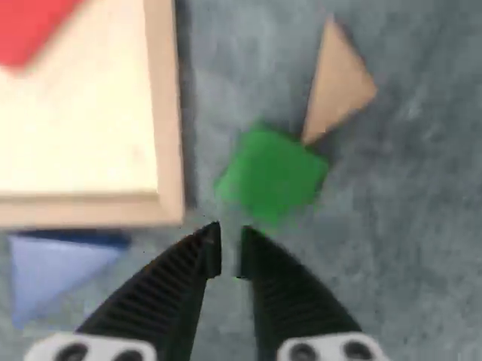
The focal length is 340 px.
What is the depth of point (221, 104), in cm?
13.9
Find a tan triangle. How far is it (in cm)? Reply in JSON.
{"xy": [338, 83], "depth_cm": 13.0}
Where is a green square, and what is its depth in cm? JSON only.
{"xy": [271, 175], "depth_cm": 13.7}
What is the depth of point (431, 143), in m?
0.143
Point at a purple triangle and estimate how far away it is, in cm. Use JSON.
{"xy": [53, 263], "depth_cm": 14.6}
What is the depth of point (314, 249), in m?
0.155
